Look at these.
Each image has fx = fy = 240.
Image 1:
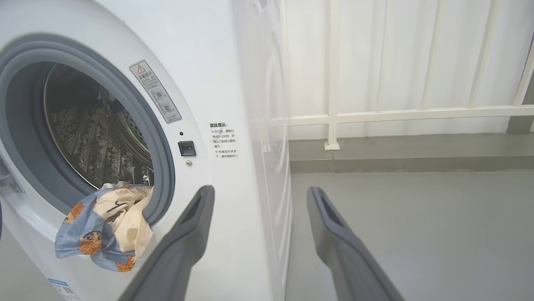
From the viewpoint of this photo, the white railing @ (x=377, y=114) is 1058mm away.
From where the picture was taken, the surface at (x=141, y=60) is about 275mm away.
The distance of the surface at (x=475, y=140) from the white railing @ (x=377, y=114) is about 478mm.
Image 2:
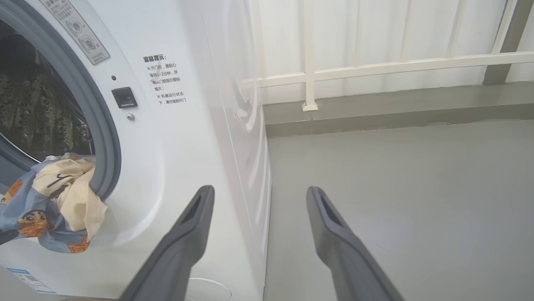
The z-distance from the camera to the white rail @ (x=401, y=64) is 990mm.
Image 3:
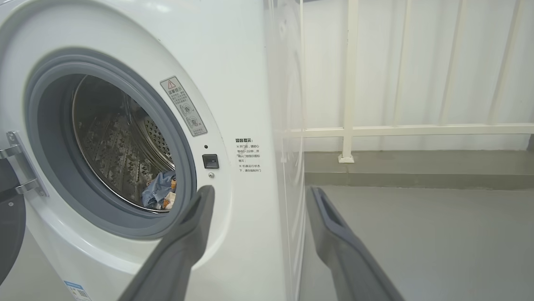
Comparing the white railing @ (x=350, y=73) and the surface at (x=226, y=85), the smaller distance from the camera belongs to the surface at (x=226, y=85).
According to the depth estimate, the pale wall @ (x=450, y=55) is 944mm from the camera.
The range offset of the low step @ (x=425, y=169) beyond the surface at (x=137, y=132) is 309mm.
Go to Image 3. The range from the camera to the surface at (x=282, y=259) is 358mm.
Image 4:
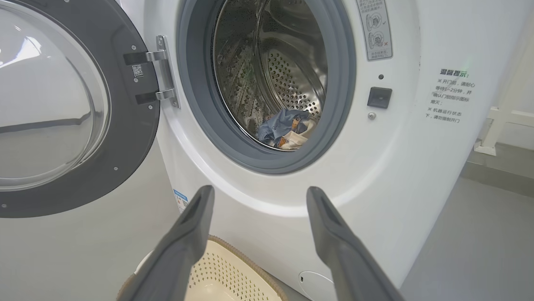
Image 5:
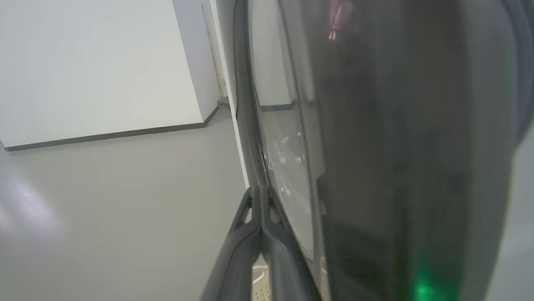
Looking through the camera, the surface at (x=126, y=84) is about 1576mm away.
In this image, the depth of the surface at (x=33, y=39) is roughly 1436mm.
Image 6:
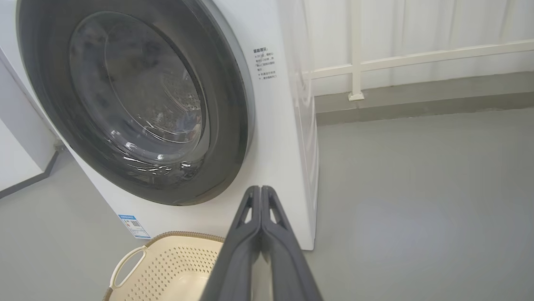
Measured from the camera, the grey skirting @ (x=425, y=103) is 1039mm away.
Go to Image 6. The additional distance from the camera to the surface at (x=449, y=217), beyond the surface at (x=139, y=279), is 87mm.
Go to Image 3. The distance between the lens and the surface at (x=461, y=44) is 922mm.
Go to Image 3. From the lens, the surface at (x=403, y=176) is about 1024mm away.
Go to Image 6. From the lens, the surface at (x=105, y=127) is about 483mm away.
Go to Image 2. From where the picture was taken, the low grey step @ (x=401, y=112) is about 993mm away.
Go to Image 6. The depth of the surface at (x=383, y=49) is 1089mm.
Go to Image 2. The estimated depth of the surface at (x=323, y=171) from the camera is 839mm.
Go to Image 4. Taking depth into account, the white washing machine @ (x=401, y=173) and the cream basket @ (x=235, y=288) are 422mm apart.
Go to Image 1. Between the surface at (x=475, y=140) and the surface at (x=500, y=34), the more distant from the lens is the surface at (x=475, y=140).
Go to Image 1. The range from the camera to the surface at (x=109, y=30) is 262mm.
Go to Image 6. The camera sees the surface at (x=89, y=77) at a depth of 448mm.
